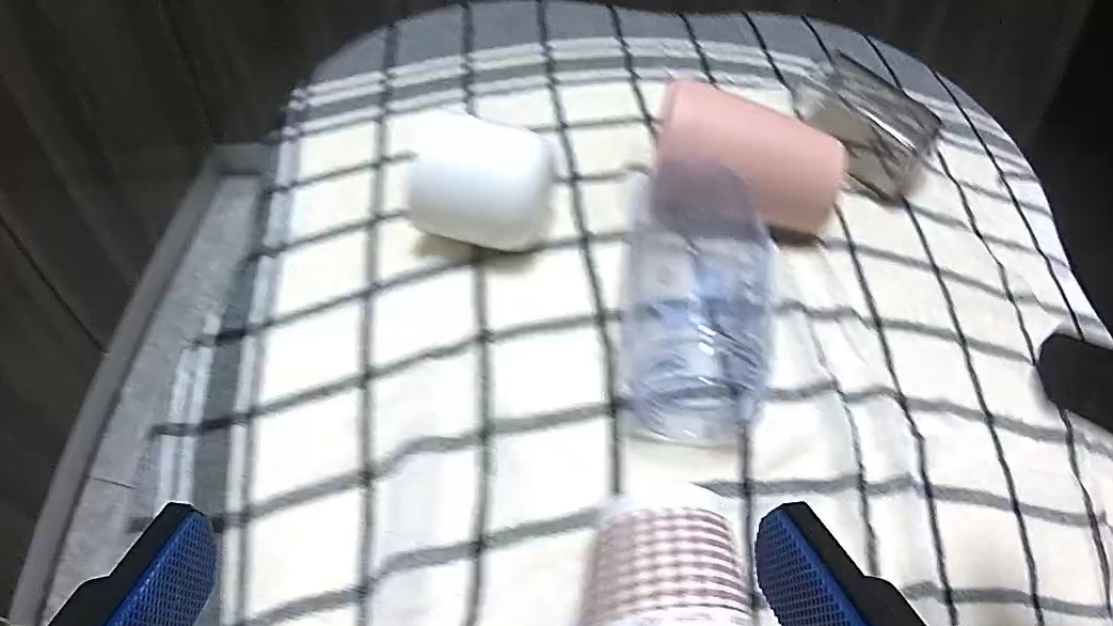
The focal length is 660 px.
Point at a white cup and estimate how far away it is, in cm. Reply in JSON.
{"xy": [478, 177], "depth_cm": 31.6}
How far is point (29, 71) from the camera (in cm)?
59.9
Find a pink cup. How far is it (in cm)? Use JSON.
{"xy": [792, 163], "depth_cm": 31.6}
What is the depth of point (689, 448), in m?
0.283
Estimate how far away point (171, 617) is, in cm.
8.8
